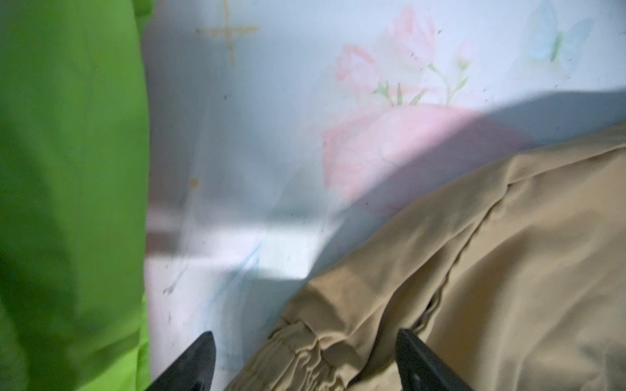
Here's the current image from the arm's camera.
<question>Say which is more distant from the camera: the spot at pixel (68,328) or the spot at pixel (536,218). Use a full sentence.</question>
<answer>Between the spot at pixel (68,328) and the spot at pixel (536,218), the one lying at greater depth is the spot at pixel (536,218).</answer>
<question>how far away is the spot at pixel (215,241) from the camera in this shot
Report lengths in centimeters. Use a full sentence.</question>
<answer>The camera sees the spot at pixel (215,241) at a depth of 12.3 cm.</answer>
<question>How far off is the spot at pixel (349,250) from whoever took this picture in centimeters? Use a full sentence.</question>
<answer>The distance from the camera to the spot at pixel (349,250) is 13.5 cm.</answer>
<question>Estimate the camera's range to the spot at pixel (525,40). Report lengths in centimeters. Use a full sentence.</question>
<answer>From the lens, the spot at pixel (525,40) is about 13.0 cm away.</answer>
<question>How far are the spot at pixel (525,40) and the spot at pixel (536,218) from each other in centimeters? Use a full sentence.</question>
<answer>The spot at pixel (536,218) lies at a distance from the spot at pixel (525,40) of about 10.2 cm.</answer>
